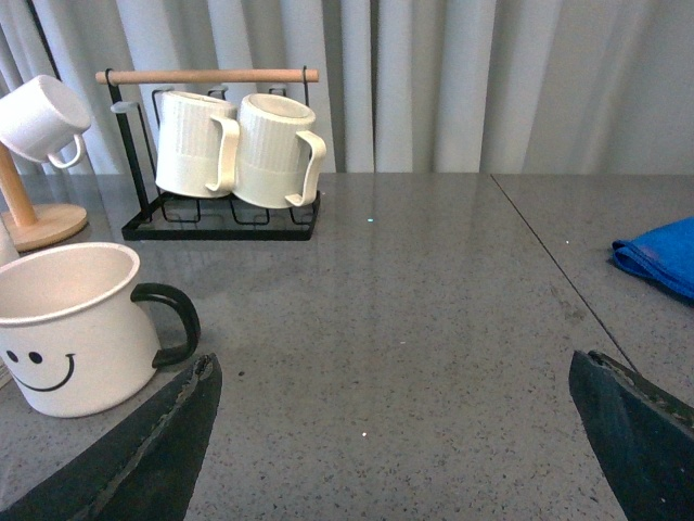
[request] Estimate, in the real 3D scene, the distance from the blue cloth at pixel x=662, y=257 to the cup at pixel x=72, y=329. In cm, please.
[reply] Close to 48.9 cm.
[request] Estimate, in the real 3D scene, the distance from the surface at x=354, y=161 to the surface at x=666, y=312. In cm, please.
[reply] Close to 48.6 cm.
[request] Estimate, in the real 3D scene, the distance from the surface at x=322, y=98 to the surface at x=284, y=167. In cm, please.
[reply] Close to 28.0 cm.
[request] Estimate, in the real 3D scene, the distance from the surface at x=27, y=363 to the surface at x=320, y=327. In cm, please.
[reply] Close to 20.0 cm.
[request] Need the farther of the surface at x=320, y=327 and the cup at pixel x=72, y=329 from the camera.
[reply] The surface at x=320, y=327, I'd say.
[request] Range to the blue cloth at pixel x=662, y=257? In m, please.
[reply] Around 0.408 m.
